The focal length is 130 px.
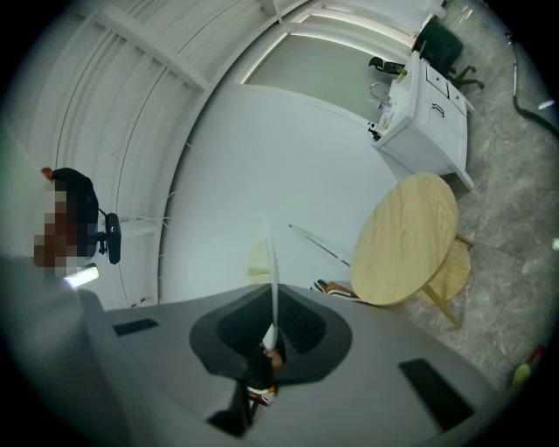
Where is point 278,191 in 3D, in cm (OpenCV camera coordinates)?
(-1.7, -27.3, 119.7)

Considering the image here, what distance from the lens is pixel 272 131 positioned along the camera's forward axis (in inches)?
45.03

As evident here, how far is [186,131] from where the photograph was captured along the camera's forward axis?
3.922ft

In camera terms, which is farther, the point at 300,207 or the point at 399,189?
the point at 300,207

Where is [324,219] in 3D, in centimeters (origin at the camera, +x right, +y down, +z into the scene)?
(39.5, -1.5, 113.6)

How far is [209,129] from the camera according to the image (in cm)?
128.6

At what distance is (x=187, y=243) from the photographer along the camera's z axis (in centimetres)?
150.5

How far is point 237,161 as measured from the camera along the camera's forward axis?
1250mm

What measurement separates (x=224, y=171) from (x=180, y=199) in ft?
2.526

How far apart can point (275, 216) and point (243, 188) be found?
1.430 ft

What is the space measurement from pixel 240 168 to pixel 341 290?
1491mm

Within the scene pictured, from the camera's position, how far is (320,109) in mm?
1021

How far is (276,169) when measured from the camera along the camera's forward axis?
117.9cm

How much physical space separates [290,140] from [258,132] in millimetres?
341

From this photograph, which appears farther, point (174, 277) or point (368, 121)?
point (174, 277)

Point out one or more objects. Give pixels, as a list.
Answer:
- table (411, 236)
- plate (272, 261)

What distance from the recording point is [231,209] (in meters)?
1.315

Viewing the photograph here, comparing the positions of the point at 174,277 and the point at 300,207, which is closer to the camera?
the point at 300,207
